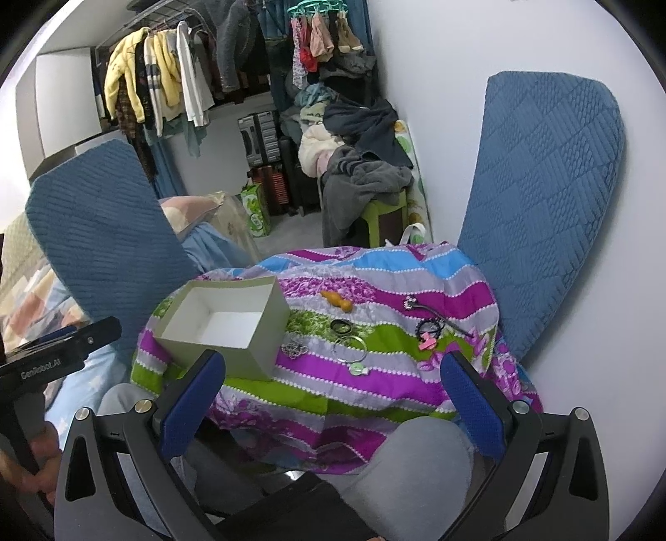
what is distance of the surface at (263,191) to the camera 176.9 cm
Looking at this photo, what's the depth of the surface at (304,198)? 181.6 cm
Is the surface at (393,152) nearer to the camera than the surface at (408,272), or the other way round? the surface at (408,272)
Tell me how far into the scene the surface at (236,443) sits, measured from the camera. 51.7 cm
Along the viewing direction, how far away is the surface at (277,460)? 59.4 cm
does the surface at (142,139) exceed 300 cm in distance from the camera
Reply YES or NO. NO
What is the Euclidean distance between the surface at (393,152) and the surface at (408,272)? 72.8 cm
